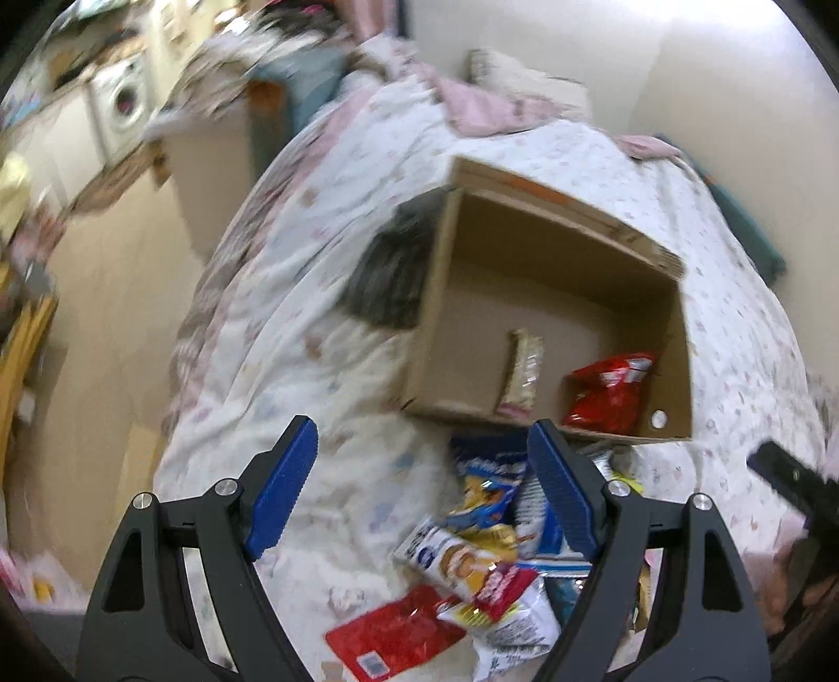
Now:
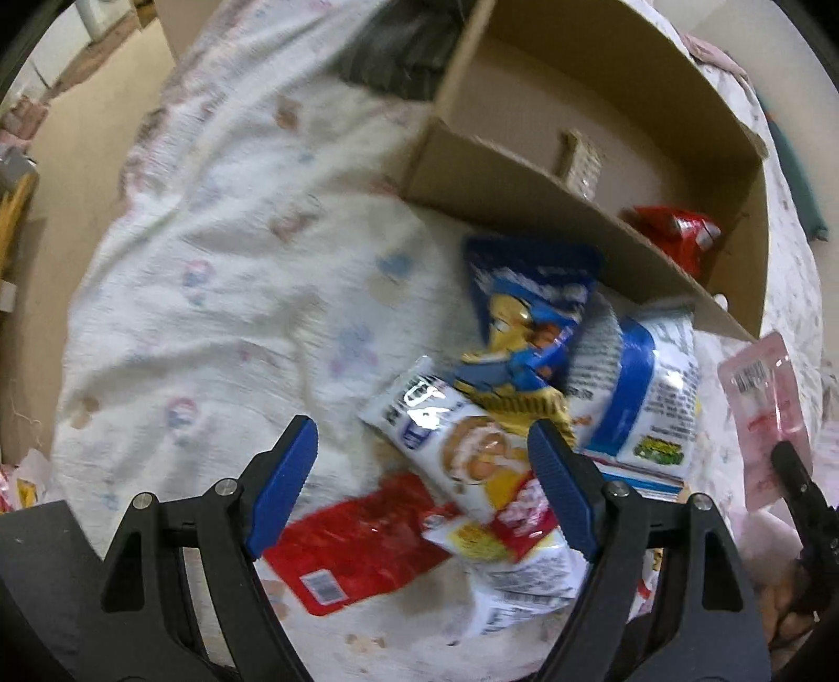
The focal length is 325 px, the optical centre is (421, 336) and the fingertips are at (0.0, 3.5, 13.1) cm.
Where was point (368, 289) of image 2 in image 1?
[388, 478]
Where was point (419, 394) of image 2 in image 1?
[425, 536]
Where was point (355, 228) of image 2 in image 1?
[375, 442]
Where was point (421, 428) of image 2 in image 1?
[427, 554]
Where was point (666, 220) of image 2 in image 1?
[596, 377]
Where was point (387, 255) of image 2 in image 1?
[398, 456]
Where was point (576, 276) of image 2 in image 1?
[519, 456]
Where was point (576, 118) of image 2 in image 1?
[521, 313]
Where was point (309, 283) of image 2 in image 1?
[350, 477]
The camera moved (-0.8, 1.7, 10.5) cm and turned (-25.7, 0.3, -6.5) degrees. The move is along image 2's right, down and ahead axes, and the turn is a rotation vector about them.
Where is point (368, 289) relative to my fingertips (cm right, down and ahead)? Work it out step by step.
Match in image 1: (388, 478)
Lens distortion: too large to triangulate
Estimated depth ~ 15.4 cm
Right of the camera = (x - centre x) * depth / focal length = (368 - 421) * 15.4 / 325 = -2.5 cm
Down from the camera = (y - centre y) * depth / focal length = (289 - 336) * 15.4 / 325 = -2.2 cm
From the fingertips = (right, down, depth) - fingertips = (-2.5, -2.2, 15.4) - (0.0, 3.5, 13.1) = (-2.5, -5.7, 2.3) cm
Would closing now pinch that exact spot? no
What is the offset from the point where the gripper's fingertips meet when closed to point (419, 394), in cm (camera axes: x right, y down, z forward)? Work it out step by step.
Match in image 1: (425, 536)
Lens distortion: too large to triangulate
Estimated depth ~ 13.8 cm
Right of the camera = (x - centre x) * depth / focal length = (419 - 421) * 13.8 / 325 = -0.1 cm
Down from the camera = (y - centre y) * depth / focal length = (394 - 336) * 13.8 / 325 = 2.5 cm
From the fingertips = (right, down, depth) - fingertips = (-0.1, 2.5, 13.8) - (0.0, 3.5, 13.1) = (-0.1, -1.0, 0.7) cm
Would closing now pinch that exact spot? maybe
